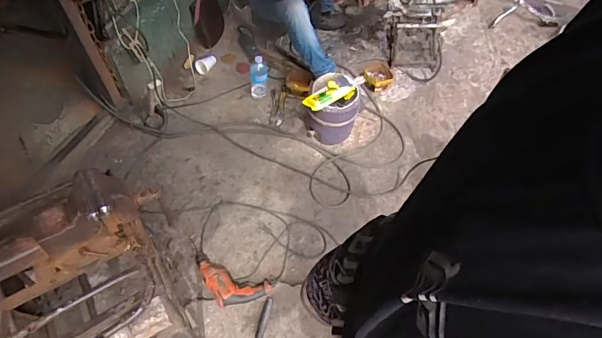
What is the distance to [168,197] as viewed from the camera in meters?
1.73

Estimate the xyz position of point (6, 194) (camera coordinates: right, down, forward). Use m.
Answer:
(-1.221, 0.105, 1.644)

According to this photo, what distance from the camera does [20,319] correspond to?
1314 mm

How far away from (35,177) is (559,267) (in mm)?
1954

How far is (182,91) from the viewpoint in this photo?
1979 mm

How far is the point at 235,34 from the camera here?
2.18 m

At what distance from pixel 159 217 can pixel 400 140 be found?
3.666 ft

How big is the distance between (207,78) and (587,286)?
6.615 feet

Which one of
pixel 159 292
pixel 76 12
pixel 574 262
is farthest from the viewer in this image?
pixel 76 12

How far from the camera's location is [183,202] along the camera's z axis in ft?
5.65

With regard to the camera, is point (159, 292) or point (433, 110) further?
point (433, 110)

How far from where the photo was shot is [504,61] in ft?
7.20

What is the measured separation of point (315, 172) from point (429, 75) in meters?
0.83

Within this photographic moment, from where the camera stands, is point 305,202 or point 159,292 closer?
point 159,292

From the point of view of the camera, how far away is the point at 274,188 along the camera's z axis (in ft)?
5.80

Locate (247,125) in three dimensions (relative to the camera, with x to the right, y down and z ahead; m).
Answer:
(-0.252, -0.202, 1.900)

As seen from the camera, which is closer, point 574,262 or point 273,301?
point 574,262

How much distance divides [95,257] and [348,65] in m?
1.55

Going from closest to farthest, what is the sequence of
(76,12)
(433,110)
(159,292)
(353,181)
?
(159,292) < (76,12) < (353,181) < (433,110)

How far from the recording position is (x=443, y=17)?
1938 mm

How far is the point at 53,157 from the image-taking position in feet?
5.71

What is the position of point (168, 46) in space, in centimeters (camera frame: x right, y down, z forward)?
(-67.4, -61.9, 202.8)

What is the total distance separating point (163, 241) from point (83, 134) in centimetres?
63.7
